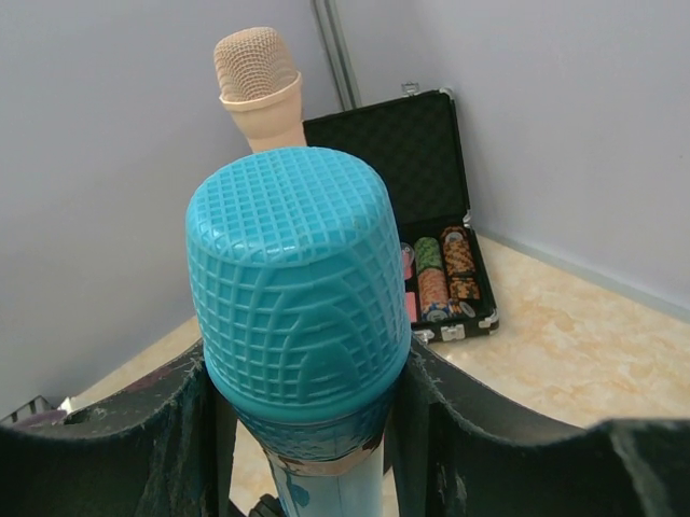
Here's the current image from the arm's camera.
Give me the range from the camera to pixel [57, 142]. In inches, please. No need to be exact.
Around 25 in.
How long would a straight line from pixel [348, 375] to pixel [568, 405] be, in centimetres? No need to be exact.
Around 52 cm.
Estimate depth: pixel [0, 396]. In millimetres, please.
Around 706 mm.
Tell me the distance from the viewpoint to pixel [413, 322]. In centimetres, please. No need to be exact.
Around 62 cm.
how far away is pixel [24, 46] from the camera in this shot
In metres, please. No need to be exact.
Around 0.57 m.
